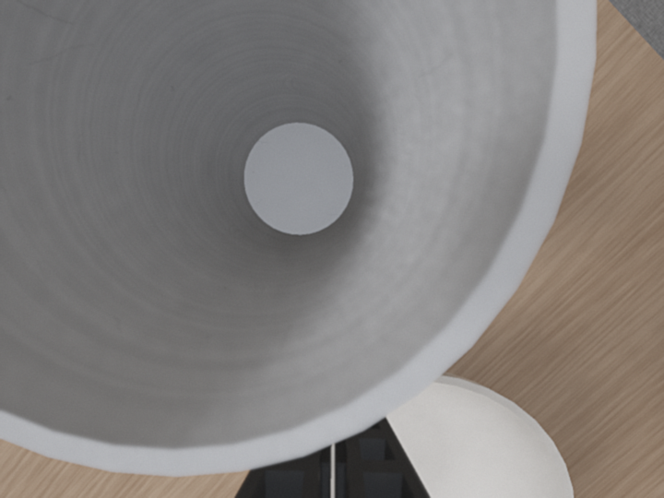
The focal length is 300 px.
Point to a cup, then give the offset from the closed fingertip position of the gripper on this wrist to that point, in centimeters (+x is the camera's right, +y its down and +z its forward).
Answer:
(230, 196), offset (-3.9, -6.4, 0.8)

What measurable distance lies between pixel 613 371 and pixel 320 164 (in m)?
0.168

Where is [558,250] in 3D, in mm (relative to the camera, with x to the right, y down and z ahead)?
(102, 1, 135)

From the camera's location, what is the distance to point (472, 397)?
127 mm

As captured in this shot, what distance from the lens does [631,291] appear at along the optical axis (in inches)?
5.40

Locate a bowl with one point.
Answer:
(476, 444)

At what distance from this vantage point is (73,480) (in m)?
0.158

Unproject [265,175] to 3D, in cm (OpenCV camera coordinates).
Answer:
(-2.9, -3.1, 12.9)

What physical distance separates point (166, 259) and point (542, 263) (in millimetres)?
149

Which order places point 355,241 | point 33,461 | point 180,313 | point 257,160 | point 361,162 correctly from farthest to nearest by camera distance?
point 33,461, point 257,160, point 361,162, point 355,241, point 180,313

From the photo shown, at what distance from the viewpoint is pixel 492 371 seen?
0.473ft

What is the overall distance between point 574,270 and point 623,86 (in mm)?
79

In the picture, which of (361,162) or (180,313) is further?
(361,162)

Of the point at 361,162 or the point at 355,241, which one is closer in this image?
the point at 355,241

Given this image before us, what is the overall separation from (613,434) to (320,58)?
0.210 metres

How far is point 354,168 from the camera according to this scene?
122mm

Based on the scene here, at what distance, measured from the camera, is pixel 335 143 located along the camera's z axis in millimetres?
127

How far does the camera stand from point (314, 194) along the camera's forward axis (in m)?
0.130

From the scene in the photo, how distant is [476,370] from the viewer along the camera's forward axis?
0.144 metres
